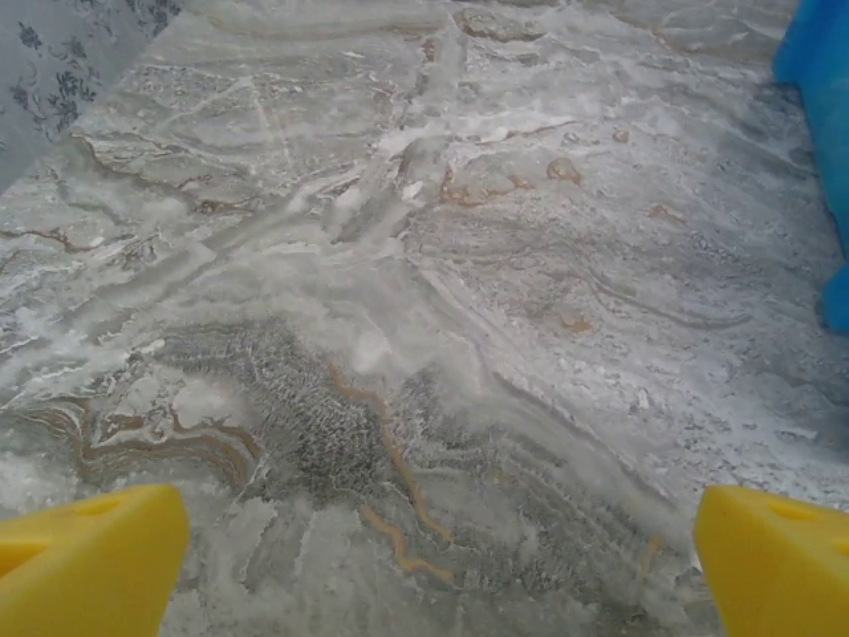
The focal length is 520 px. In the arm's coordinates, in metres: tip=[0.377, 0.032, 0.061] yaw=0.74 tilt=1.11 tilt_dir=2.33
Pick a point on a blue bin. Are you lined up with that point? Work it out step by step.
Blue bin: at (812, 59)
Where the gripper would land, going straight down: (447, 570)
Gap right in the image ≈ 0.158 m
Gap up in the image ≈ 0.193 m
Image right, in the arm's axes = (cos(yaw), sin(yaw)) = (cos(0.74), sin(0.74)) = (0.738, 0.674)
Image up, in the arm's axes = (-sin(yaw), cos(yaw)) = (-0.674, 0.738)
Move = gap right × image right + gap up × image up = 0.158 × (0.738, 0.674) + 0.193 × (-0.674, 0.738) = (-0.013, 0.249) m
Target = tip + move = (0.377, 0.032) + (-0.013, 0.249) = (0.364, 0.281) m
Length of the move = √((-0.013)² + 0.249²) = 0.249 m
Lined up (within 0.02 m)? 0.249 ≥ 0.02, so no
